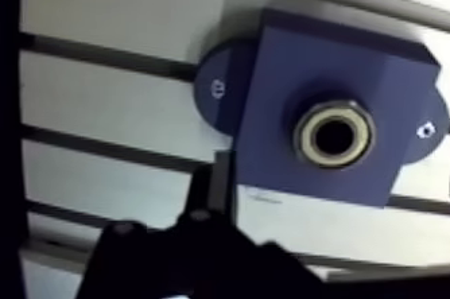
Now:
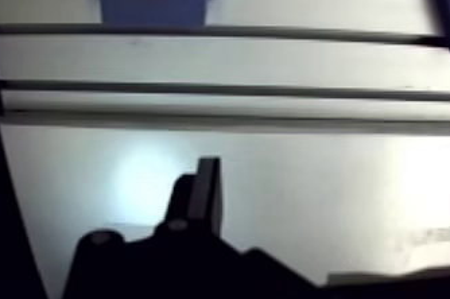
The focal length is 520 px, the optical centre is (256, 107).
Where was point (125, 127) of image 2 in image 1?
hidden
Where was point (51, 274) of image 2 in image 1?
out of view
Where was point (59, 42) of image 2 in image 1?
[136, 173]
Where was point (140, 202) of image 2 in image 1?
out of view
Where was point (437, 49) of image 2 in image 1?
out of view
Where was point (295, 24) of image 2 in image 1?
out of view
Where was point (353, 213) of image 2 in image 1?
out of view
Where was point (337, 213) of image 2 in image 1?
out of view
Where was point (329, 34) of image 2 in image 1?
out of view
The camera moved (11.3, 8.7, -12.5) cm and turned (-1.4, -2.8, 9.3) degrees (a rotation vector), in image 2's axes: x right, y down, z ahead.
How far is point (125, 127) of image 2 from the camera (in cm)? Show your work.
Same point in image 1: hidden, so can't triangulate
Depth: about 41.3 cm
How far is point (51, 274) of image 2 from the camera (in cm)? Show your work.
Same point in image 1: out of view, so can't triangulate
Depth: about 49.5 cm
